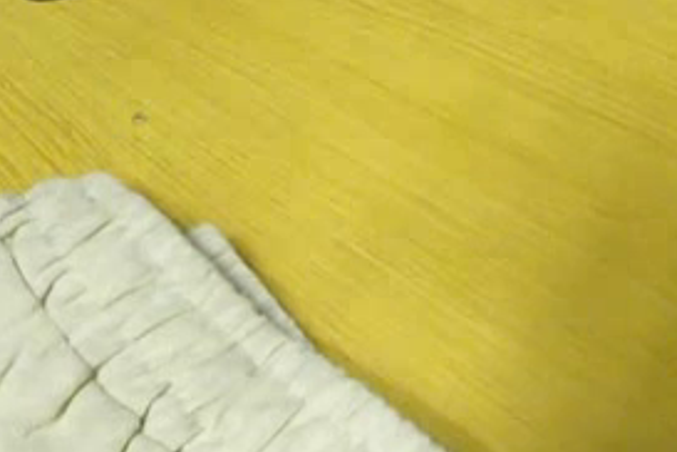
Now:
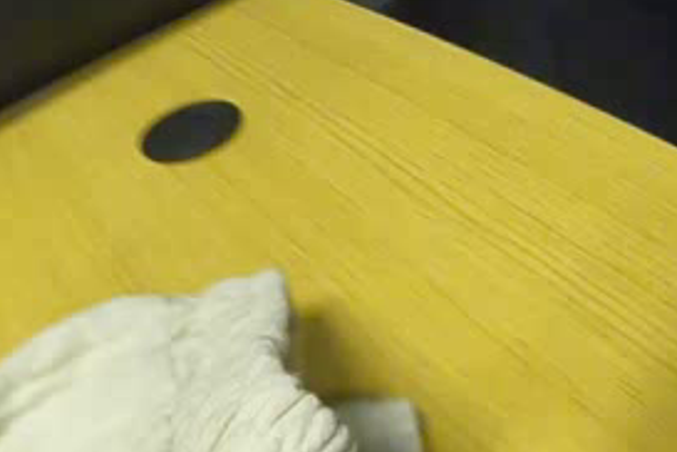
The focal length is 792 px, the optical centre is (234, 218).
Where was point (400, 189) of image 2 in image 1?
[297, 10]
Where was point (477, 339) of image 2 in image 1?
[398, 135]
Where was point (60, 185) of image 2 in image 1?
out of view
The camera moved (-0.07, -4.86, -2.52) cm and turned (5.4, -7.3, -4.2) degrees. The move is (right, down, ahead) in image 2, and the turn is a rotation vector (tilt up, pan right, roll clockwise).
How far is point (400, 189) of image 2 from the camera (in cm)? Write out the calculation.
In image 1: (297, 10)
Lens distortion: too large to triangulate
Depth by eye ≈ 33.7 cm
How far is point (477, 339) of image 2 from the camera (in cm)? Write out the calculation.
In image 1: (398, 135)
Lens distortion: too large to triangulate
Depth by eye ≈ 26.0 cm
